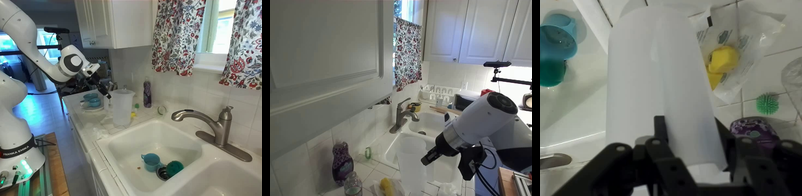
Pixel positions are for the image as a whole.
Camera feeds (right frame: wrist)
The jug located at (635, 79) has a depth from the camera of 0.177 metres.
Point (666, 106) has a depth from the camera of 0.160 metres.
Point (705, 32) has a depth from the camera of 0.360 metres.
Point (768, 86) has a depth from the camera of 0.472 metres.
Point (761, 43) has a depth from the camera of 0.366 metres.
